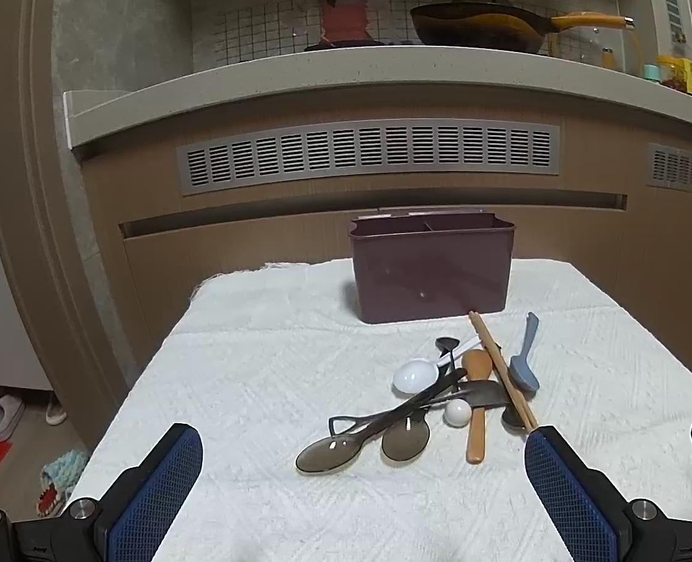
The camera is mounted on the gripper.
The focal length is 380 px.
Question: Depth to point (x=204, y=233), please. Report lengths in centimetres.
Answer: 58.9 centimetres

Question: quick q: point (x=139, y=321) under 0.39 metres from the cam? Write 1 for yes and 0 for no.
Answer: 0

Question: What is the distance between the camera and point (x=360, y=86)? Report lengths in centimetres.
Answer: 48.9 centimetres

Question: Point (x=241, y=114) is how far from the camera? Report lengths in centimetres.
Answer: 51.5 centimetres

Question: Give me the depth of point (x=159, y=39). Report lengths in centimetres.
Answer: 75.2 centimetres

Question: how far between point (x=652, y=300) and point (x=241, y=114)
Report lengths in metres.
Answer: 0.833 metres

